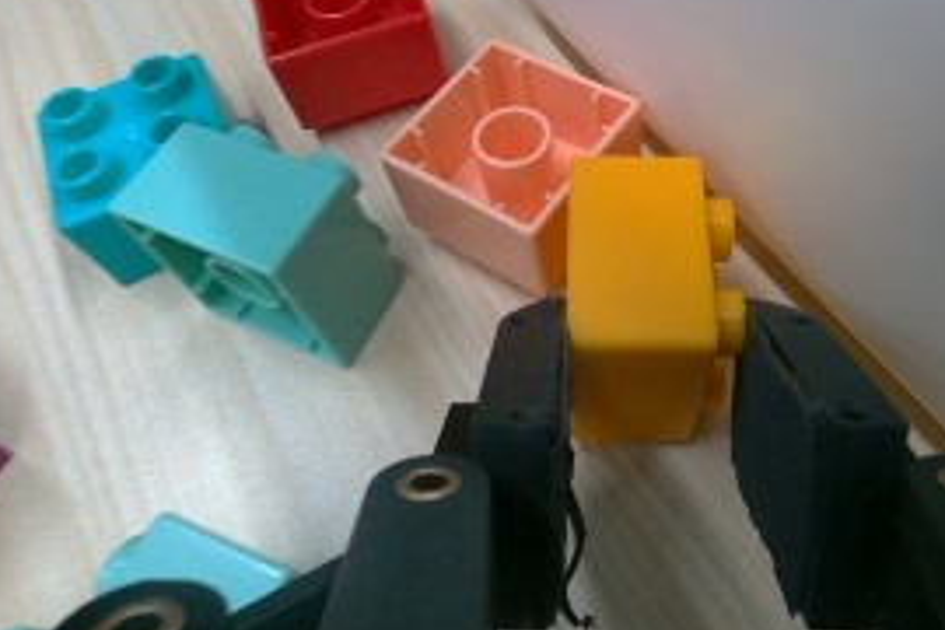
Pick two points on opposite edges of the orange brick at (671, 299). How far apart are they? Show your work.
Physical size ≈ 2.1 cm
Opposite edges: (565, 299), (743, 299)
Apparent size = 743 − 565 = 178 px
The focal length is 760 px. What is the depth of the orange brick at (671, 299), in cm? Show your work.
Distance from the camera = focal length × physical size / apparent size = 760 × 2.1 / 178 = 9.0 cm
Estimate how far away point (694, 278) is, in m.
0.088
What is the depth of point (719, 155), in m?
0.120
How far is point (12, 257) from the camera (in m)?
0.149
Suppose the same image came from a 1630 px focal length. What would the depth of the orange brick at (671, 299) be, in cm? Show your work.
Distance from the camera = focal length × physical size / apparent size = 1630 × 2.1 / 178 = 19.2 cm
